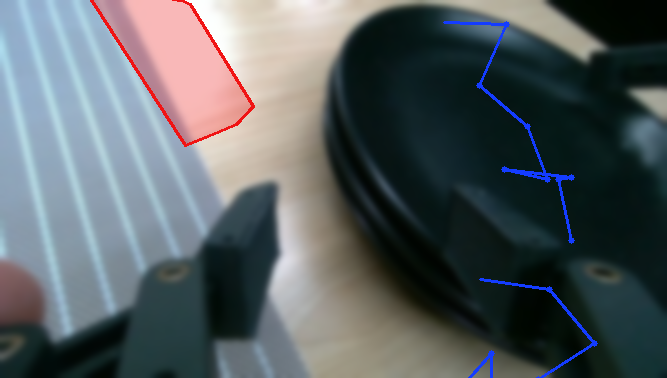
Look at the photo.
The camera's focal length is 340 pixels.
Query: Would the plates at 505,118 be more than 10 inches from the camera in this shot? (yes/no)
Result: No
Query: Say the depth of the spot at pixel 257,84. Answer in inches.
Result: 8.0 inches
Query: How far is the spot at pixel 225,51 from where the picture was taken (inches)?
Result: 8.4 inches
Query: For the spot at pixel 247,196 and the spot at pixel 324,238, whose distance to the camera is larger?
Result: The spot at pixel 324,238
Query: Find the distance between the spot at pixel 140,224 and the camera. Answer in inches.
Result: 5.4 inches
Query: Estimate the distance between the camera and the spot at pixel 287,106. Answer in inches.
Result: 7.9 inches
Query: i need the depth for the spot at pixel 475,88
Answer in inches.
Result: 8.7 inches
